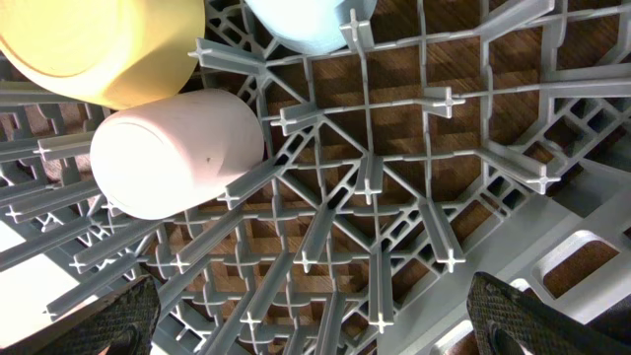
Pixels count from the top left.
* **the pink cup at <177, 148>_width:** 6.0 cm
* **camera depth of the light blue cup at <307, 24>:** 15.6 cm
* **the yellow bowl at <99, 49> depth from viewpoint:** 16.1 cm
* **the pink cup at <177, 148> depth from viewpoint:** 15.2 cm
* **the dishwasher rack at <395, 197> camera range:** 24.2 cm
